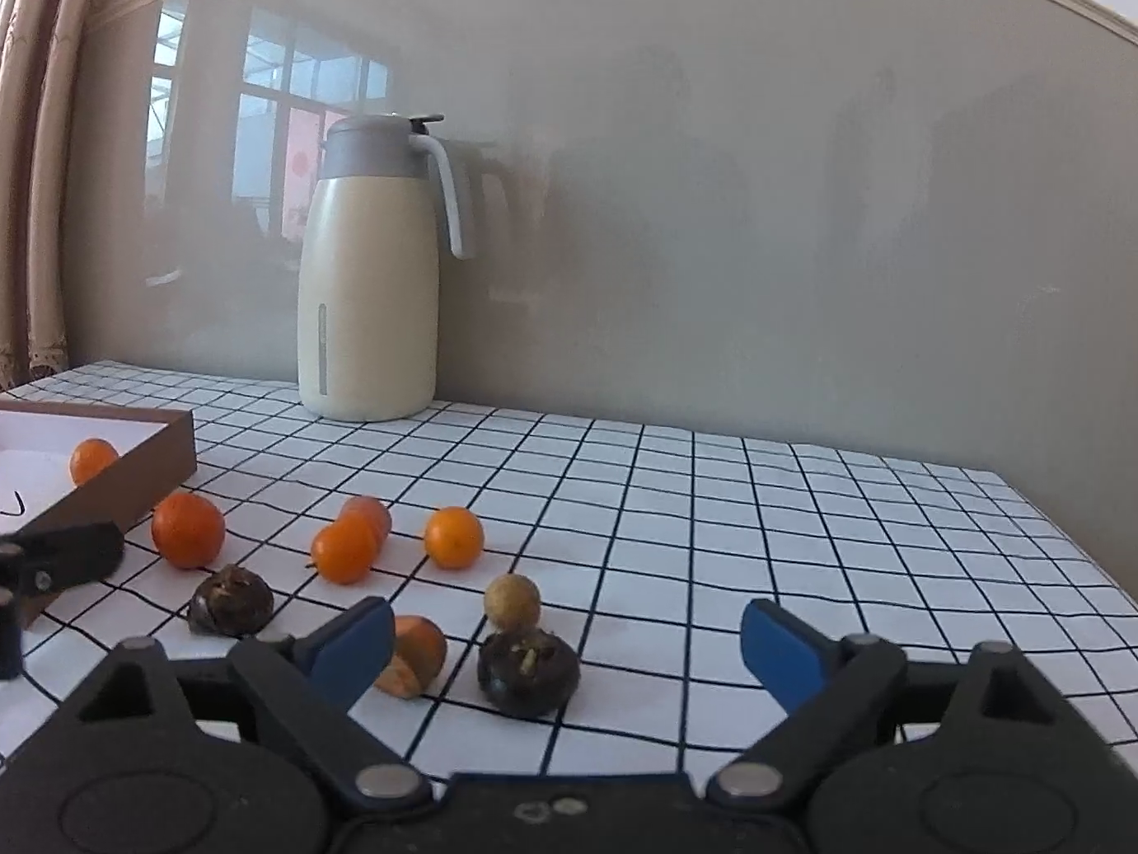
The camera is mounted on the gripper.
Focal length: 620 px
Someone wants to drag the lumpy orange fruit located at <93, 455> to the dark fruit located at <528, 671>. Do they drag it right or left in the picture? -> Right.
The box located at <143, 470> is the goal: which vertical direction on screen gets the dark fruit located at <528, 671> there? -> Up.
left or right: which way does the dark fruit located at <528, 671> go to reach the box located at <143, 470>? -> Left.
